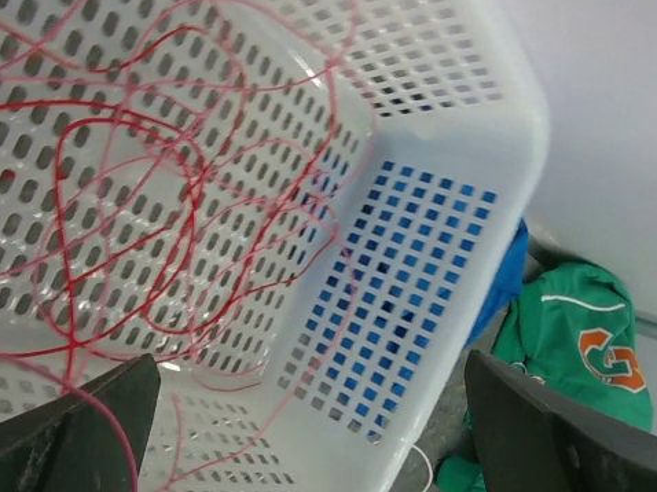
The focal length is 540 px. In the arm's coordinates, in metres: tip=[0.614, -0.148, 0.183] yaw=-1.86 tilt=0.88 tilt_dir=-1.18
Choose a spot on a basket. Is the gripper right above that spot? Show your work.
Basket: at (315, 377)
Where the gripper would land: (92, 252)
Offset right in the picture ≈ 0.113 m
Offset up in the picture ≈ -0.098 m
Picture right, in the arm's axes = (cos(yaw), sin(yaw)) = (cos(-1.86), sin(-1.86)) = (-0.285, -0.958)
Picture up, in the arm's axes = (-sin(yaw), cos(yaw)) = (0.958, -0.285)
Move = offset right × picture right + offset up × picture up = 0.113 × (-0.285, -0.958) + (-0.098) × (0.958, -0.285) = (-0.126, -0.080) m
Goal = tip + move = (0.614, -0.148) + (-0.126, -0.080) = (0.488, -0.228) m
Length of the move = √((-0.126)² + (-0.080)²) = 0.149 m
Lined up (within 0.02 m)? 0.149 ≥ 0.02, so no
